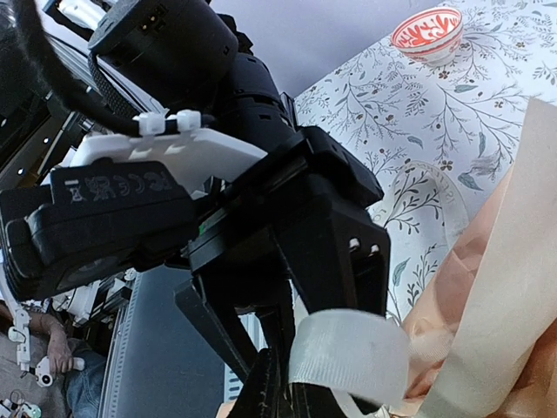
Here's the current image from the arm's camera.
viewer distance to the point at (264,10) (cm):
53
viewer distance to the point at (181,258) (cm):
14
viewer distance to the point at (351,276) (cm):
9
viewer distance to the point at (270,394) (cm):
7
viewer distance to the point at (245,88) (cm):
15
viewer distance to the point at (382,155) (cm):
34
